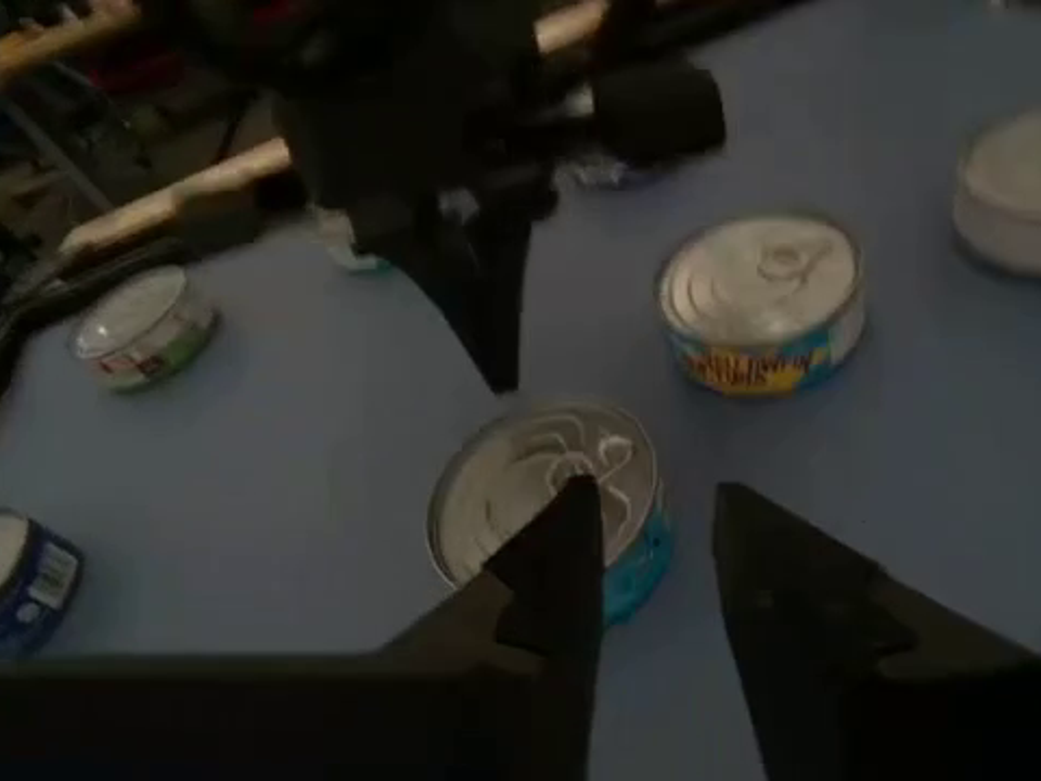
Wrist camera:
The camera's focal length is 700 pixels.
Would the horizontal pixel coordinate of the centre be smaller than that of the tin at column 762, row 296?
yes
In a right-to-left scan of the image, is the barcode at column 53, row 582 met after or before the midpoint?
after
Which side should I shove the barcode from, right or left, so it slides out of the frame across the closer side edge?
right
